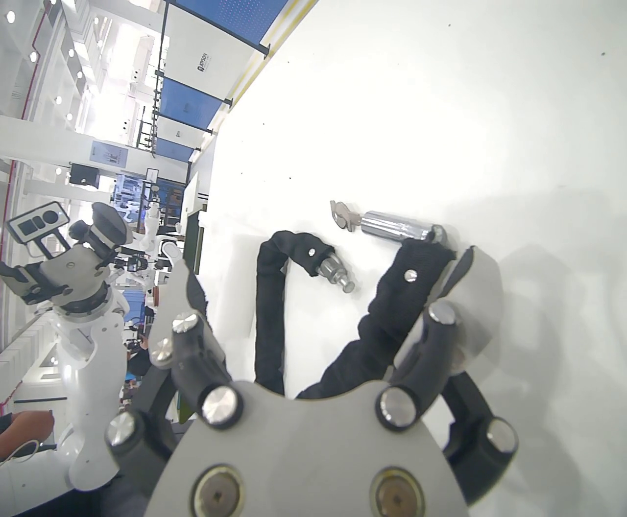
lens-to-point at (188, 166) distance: 519 centimetres.
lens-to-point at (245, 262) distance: 31 centimetres.
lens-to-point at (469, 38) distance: 13 centimetres.
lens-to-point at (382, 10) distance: 19 centimetres.
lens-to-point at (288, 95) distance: 32 centimetres.
